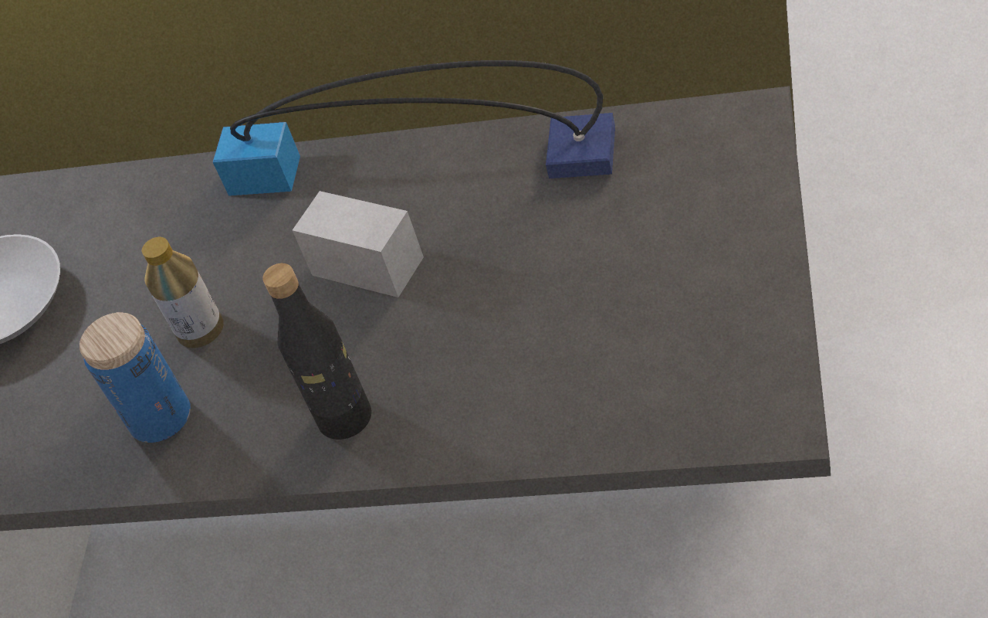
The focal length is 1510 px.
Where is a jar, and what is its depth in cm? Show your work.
Position in the image: (134, 377)
Opposite edges: (97, 319), (173, 434)
Span in pixels = sqrt((173 - 97)^2 + (434 - 319)^2) = 138 px
Real span ≈ 15.3 cm
Depth = focal length * real span / span in pixels = 1510 * 15.3 / 138 = 167.4 cm
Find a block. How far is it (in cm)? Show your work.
Position in the image: (359, 243)
Opposite edges: (295, 227), (421, 258)
Span in pixels = sqrt((421 - 295)^2 + (258 - 227)^2) = 130 px
Real span ≈ 14.7 cm
Depth = focal length * real span / span in pixels = 1510 * 14.7 / 130 = 170.7 cm
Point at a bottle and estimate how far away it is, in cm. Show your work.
Position in the image: (181, 294)
Opposite edges: (156, 304), (201, 278)
Span in pixels = sqrt((201 - 156)^2 + (304 - 278)^2) = 52 px
Real span ≈ 5.6 cm
Depth = focal length * real span / span in pixels = 1510 * 5.6 / 52 = 162.6 cm
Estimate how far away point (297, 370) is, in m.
1.506
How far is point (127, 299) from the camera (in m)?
1.789
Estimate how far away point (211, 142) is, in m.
2.296
